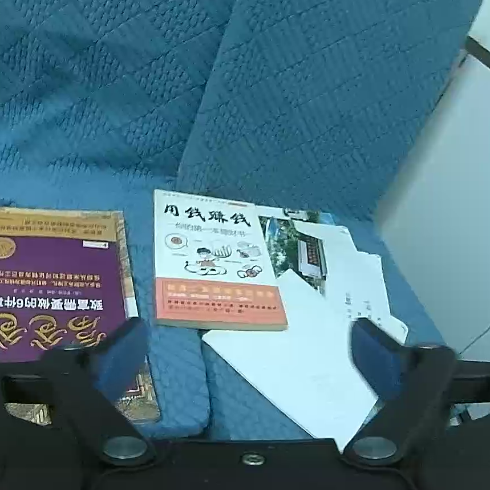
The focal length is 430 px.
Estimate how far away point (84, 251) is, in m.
0.45
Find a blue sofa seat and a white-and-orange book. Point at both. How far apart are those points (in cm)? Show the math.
Blue sofa seat: at (171, 375), depth ~ 41.4 cm
White-and-orange book: at (217, 260), depth ~ 53.4 cm
Offset across the image ~ 11.5 cm
Depth offset = 53.4 - 41.4 = 12.0 cm
Total distance = sqrt(offset across the image**2 + depth offset**2) = sqrt(11.5**2 + 12.0**2) = 16.6 cm
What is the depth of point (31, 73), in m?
0.50
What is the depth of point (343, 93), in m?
0.59
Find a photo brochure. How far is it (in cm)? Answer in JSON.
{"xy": [296, 243], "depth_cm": 63.4}
